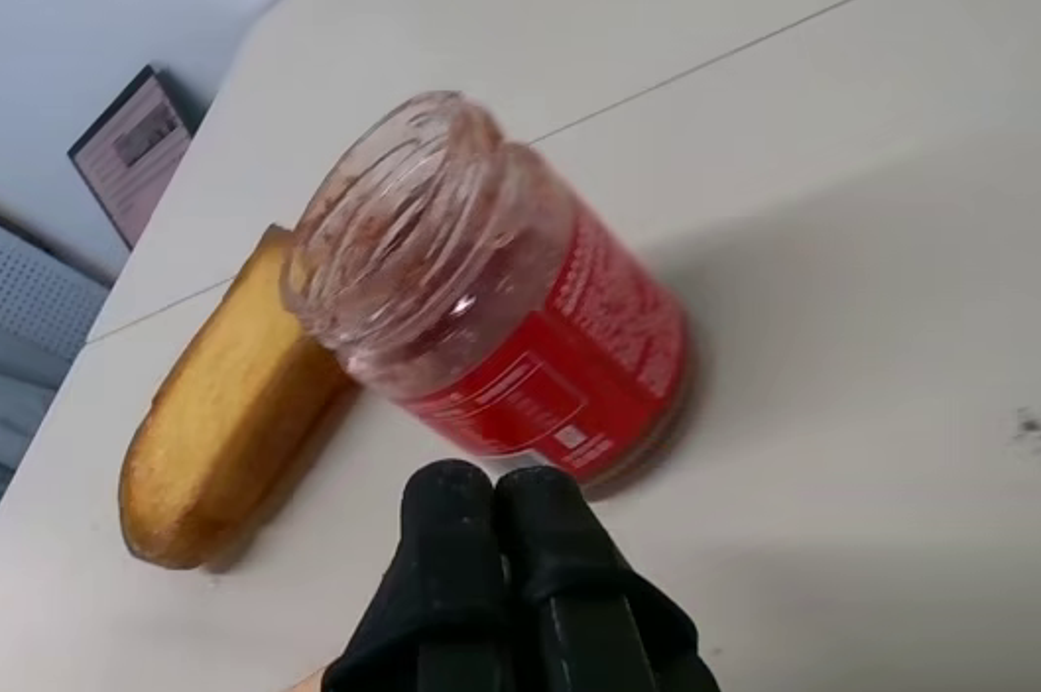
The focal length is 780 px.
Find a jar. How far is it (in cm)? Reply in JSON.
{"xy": [461, 280], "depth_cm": 14.6}
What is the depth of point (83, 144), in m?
1.13
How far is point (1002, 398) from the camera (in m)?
0.13
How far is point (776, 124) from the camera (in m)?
0.20
